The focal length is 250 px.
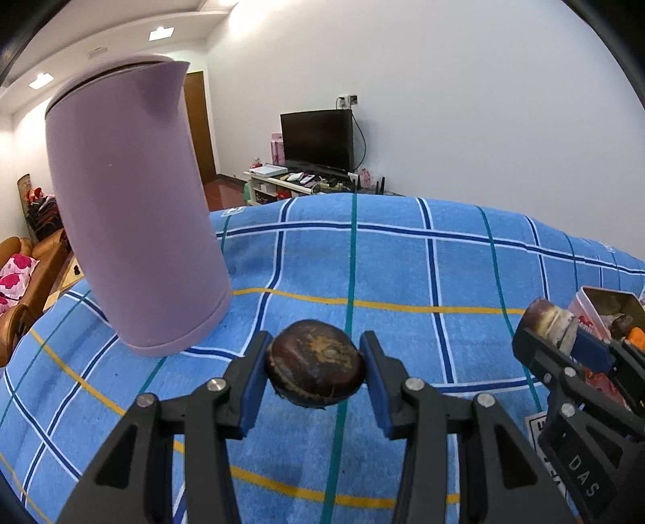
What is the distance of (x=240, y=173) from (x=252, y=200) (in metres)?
1.17

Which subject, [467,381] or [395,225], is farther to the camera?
[395,225]

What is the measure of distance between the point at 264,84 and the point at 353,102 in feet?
4.15

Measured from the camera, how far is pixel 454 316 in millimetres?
196

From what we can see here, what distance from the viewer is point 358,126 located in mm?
1459

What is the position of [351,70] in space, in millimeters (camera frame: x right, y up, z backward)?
(243, 1410, -1240)

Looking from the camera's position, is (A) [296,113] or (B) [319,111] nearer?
(B) [319,111]

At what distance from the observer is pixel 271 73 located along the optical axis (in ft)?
5.90

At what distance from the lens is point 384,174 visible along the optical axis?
1496mm

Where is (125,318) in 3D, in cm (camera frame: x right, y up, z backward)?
(-15.4, -3.4, -15.4)

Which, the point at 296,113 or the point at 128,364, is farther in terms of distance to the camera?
the point at 296,113

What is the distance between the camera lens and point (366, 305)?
213 millimetres

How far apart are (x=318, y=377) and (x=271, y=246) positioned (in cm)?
19.3

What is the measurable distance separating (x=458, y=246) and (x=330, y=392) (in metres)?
0.21

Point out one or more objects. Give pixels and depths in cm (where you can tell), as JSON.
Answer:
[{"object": "blue checked cloth", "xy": [403, 265], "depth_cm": 22.6}, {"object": "tall lilac kettle", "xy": [129, 201], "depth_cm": 11.9}, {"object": "dark brown water chestnut", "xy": [317, 364]}]

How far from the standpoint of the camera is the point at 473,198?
3.603 feet

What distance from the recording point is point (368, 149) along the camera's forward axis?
1492 mm

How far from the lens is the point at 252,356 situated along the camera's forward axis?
0.10 metres
